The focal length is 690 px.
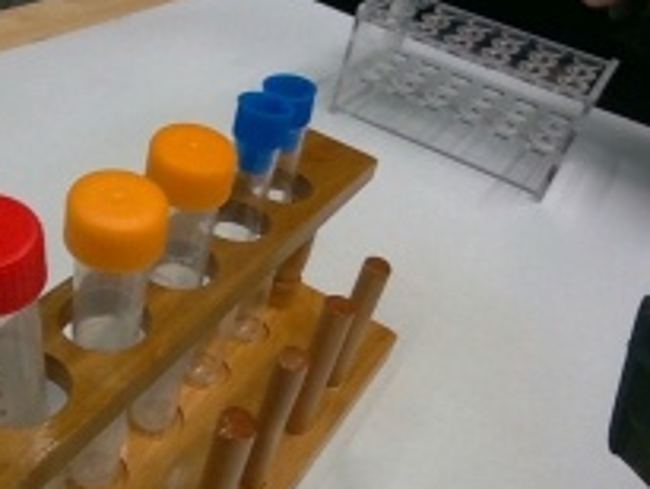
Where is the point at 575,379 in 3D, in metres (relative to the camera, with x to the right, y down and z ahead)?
(0.112, 0.062, 0.328)

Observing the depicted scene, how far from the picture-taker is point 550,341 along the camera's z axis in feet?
1.136

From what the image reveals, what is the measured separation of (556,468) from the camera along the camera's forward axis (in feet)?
0.919

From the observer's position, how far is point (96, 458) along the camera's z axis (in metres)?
0.187

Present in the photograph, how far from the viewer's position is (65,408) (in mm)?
139

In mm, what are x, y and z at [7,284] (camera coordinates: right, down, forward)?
(-54, 7, 112)

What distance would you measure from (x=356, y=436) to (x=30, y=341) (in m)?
0.167

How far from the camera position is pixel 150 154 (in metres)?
0.157

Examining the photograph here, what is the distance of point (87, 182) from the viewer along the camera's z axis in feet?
0.446

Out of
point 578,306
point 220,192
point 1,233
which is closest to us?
point 1,233

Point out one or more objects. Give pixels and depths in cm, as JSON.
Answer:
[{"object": "wooden rack", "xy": [185, 439], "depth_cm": 22.3}]

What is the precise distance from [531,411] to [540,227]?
159 millimetres

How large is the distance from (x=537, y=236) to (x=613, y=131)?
0.674 feet

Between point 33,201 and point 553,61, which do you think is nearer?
point 33,201

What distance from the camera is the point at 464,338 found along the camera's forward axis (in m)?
0.331

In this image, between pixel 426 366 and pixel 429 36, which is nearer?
pixel 426 366

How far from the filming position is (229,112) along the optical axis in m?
0.462

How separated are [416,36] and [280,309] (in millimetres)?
241
